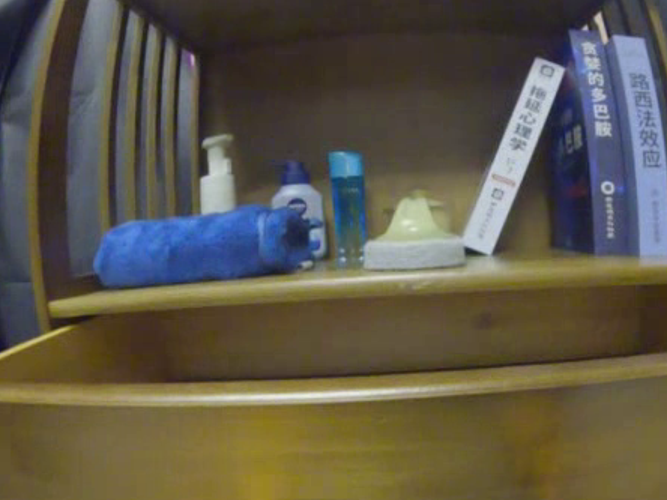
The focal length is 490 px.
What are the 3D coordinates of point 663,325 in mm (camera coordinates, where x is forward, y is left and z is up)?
(372, -299, -67)

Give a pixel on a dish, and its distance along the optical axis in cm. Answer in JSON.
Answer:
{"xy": [415, 233], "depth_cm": 34.7}

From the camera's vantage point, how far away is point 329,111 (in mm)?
665

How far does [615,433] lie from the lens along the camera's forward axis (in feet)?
0.396

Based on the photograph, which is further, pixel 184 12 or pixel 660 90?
pixel 184 12

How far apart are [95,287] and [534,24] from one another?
0.655m

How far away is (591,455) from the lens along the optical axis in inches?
4.79

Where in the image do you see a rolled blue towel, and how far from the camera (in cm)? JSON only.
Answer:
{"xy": [200, 245], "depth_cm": 37.4}

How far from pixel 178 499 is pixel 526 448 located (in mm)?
113

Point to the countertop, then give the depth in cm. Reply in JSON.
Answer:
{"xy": [576, 269], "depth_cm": 28.9}

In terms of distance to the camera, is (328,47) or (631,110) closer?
(631,110)

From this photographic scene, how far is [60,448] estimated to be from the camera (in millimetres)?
141

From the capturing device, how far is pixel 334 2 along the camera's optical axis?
55.0 cm

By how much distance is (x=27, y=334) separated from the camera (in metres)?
0.670

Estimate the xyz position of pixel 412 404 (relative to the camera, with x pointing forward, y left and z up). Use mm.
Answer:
(127, -21, -48)

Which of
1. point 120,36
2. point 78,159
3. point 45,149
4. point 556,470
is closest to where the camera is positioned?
point 556,470

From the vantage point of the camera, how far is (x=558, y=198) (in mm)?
542

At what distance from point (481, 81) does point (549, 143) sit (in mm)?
156

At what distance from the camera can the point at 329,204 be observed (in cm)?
65.1

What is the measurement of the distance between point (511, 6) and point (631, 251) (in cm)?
40.3

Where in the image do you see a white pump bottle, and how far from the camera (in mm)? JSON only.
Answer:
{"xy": [217, 176], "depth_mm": 593}
